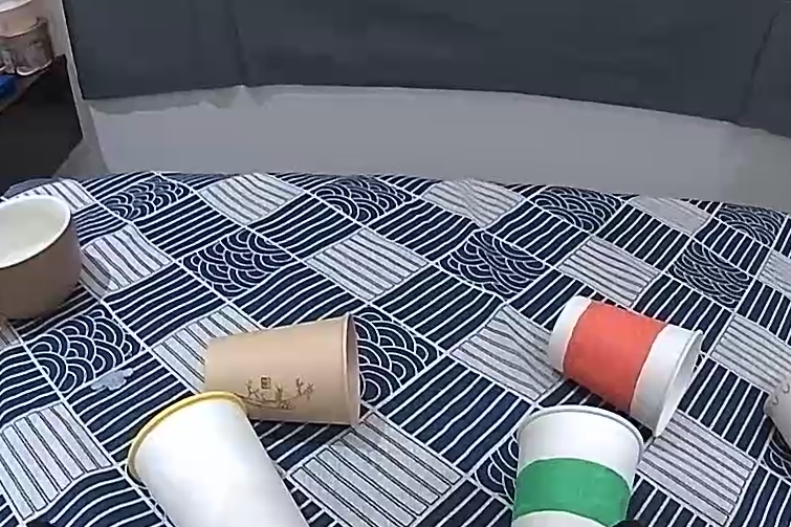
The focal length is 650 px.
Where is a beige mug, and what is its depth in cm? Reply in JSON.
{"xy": [14, 267], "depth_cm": 42.8}
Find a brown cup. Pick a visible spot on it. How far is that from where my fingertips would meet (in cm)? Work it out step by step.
Where the fingertips would meet: at (328, 515), depth ≈ 13.1 cm
Brown cup: at (286, 369), depth ≈ 36.5 cm
Ahead = object depth − fingertip depth = 36.5 − 13.1 = 23.4 cm
Right of the fingertips ≈ -2.4 cm
Down from the fingertips ≈ -2.2 cm
Distance = √(ahead² + right² + down²) = √(23.4² + (-2.4)² + (-2.2)²) = 23.6 cm
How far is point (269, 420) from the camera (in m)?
0.39
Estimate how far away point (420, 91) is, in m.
0.78
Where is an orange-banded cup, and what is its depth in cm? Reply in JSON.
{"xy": [621, 358], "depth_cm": 37.0}
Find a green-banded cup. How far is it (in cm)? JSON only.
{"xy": [573, 503], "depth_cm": 29.0}
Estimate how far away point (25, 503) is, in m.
0.36
